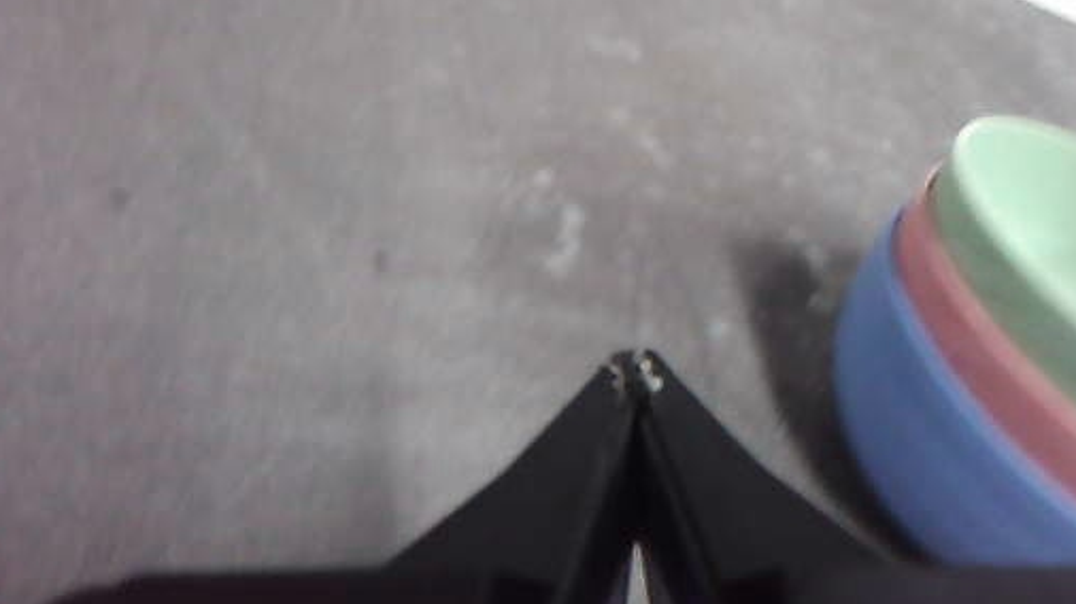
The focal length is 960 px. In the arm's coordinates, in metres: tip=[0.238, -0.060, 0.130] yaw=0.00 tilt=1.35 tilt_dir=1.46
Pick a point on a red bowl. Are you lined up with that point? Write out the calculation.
Red bowl: at (1045, 411)
Where the gripper would land if lowered vertically: below the image
Error right in the image ≈ 0.140 m
Error up in the image ≈ 0.083 m
Image right, in the arm's axes = (cos(yaw), sin(yaw)) = (cos(0.00), sin(0.00)) = (1.000, 0.000)
Image up, in the arm's axes = (-sin(yaw), cos(yaw)) = (0.000, 1.000)
Move = error right · image right + error up · image up = 0.140 · (1.000, 0.000) + 0.083 · (0.000, 1.000) = (0.140, 0.083) m
Goal = tip + move = (0.238, -0.060) + (0.140, 0.083) = (0.378, 0.023) m
Distance to move = √(0.140² + 0.083²) = 0.163 m
Lined up (within 0.02 m)? 0.163 ≥ 0.02, so no
